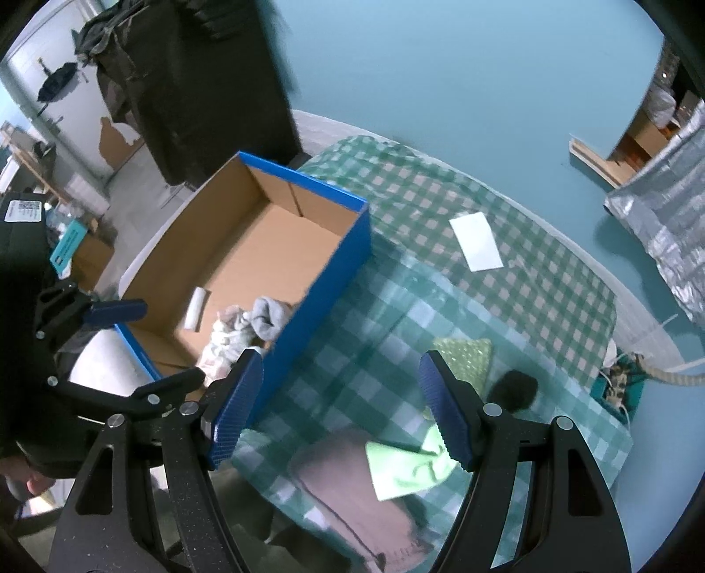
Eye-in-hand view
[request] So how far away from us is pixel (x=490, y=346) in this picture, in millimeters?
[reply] 303
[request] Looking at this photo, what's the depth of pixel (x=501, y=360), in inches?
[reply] 12.2
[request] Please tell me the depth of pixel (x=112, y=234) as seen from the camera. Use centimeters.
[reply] 147.2
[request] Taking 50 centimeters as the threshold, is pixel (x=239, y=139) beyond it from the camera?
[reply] yes
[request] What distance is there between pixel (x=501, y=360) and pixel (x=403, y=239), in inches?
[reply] 20.6
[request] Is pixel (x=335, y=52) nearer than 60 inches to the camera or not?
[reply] yes
